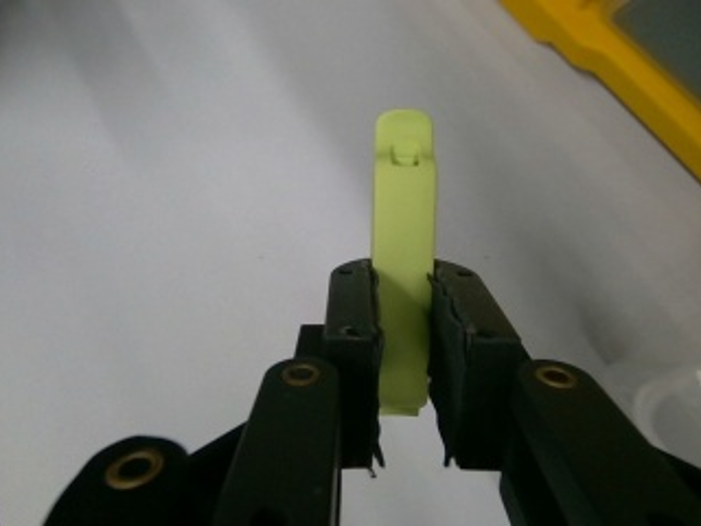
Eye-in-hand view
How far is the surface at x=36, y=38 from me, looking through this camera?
about 29.4 cm
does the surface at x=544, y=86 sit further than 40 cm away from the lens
no
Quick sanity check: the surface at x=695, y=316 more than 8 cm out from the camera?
yes
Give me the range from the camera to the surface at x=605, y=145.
about 20.8 cm
